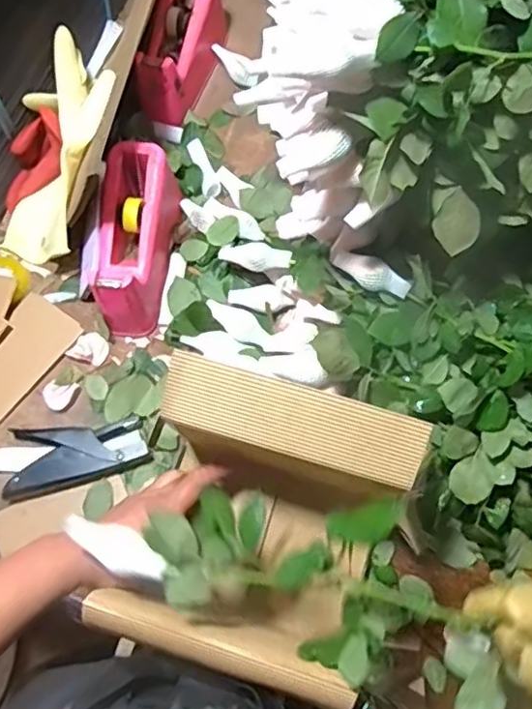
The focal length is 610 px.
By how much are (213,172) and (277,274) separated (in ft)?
0.56

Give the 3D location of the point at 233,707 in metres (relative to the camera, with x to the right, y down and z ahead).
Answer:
(-0.023, 0.255, 0.463)

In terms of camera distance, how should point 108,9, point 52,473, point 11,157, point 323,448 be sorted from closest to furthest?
point 323,448, point 52,473, point 11,157, point 108,9

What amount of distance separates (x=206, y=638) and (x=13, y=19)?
0.66m

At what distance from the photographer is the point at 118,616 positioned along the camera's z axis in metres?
0.47

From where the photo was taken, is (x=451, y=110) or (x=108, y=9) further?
(x=108, y=9)

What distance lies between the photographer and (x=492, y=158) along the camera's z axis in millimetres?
486

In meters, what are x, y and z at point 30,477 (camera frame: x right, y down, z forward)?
(-0.250, 0.129, 0.661)

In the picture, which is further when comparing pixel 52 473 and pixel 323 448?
pixel 52 473

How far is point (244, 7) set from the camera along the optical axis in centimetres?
90.7

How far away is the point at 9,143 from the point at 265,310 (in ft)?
1.23

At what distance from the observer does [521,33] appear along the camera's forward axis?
424 millimetres

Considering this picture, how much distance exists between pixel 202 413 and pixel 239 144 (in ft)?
1.45

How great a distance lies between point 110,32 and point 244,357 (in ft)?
1.76

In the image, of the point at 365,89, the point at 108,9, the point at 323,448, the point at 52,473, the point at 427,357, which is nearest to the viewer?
the point at 365,89

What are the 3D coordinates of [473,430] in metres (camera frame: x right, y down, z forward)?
(0.198, 0.072, 0.584)

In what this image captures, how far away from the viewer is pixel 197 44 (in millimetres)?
766

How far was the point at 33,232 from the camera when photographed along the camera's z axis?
2.445ft

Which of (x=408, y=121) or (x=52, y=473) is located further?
(x=52, y=473)

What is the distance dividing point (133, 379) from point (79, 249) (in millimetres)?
177

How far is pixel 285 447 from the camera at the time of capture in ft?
1.63

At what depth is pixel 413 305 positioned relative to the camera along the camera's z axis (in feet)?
2.05

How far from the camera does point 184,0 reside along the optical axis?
2.482 feet
